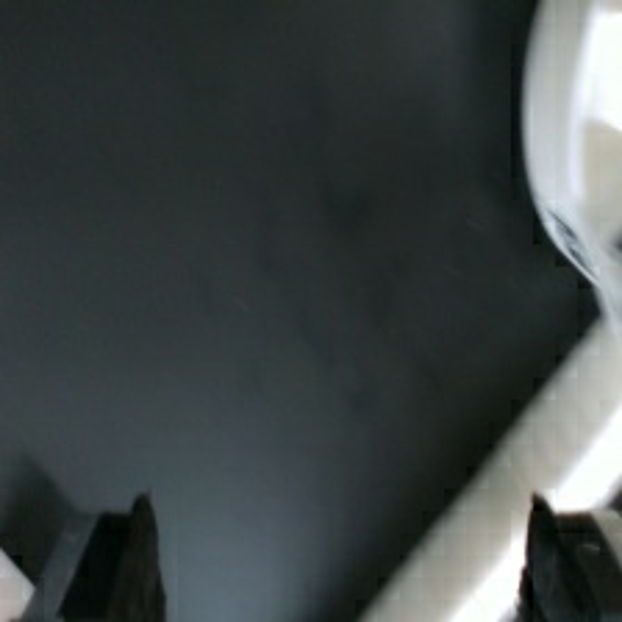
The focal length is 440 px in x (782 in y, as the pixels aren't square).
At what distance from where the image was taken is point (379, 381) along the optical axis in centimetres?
20.6

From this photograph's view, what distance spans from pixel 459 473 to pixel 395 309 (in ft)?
0.209

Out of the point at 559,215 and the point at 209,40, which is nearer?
the point at 209,40

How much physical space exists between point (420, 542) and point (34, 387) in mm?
186

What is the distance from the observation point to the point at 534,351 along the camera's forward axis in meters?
0.211

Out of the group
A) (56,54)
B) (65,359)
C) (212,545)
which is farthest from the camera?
(212,545)

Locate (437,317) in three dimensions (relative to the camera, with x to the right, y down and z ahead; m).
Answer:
(0.056, 0.003, 0.202)

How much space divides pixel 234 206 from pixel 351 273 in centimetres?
5.3

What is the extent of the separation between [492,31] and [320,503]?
0.142 meters

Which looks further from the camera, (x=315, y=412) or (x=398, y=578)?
(x=398, y=578)

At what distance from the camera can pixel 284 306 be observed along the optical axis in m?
0.193

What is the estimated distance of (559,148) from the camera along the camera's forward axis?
189mm

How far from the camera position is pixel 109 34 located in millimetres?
161

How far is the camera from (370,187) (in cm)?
18.5

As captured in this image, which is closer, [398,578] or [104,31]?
[104,31]

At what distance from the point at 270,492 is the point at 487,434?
0.109m

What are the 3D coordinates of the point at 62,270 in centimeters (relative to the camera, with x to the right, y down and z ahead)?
(-10.2, -0.8, 17.8)

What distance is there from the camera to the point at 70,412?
0.192 metres

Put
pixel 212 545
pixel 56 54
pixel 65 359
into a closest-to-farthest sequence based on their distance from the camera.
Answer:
pixel 56 54 → pixel 65 359 → pixel 212 545

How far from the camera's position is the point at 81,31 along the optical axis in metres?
0.160

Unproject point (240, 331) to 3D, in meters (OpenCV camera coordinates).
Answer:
(-0.033, 0.006, 0.193)

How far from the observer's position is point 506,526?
0.233 metres
